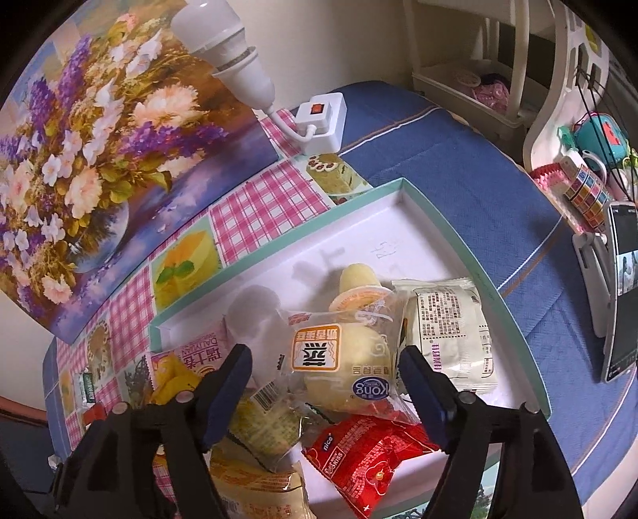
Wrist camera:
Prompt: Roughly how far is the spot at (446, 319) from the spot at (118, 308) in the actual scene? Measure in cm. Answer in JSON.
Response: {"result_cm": 41.2}

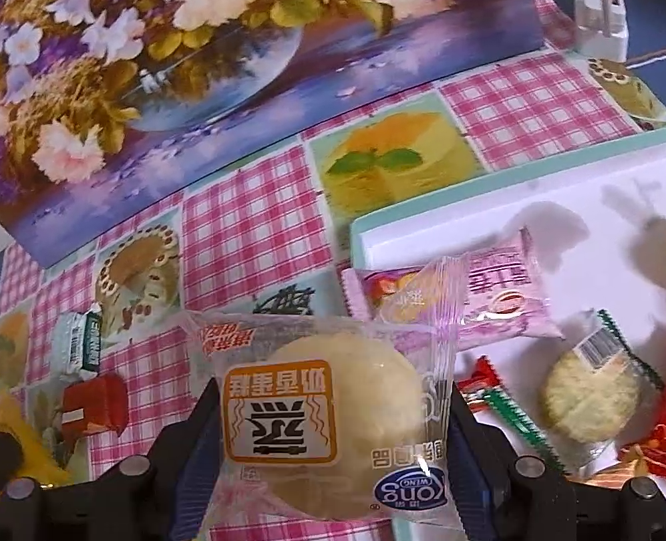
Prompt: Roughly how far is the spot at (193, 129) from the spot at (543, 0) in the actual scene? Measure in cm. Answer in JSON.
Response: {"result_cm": 36.5}

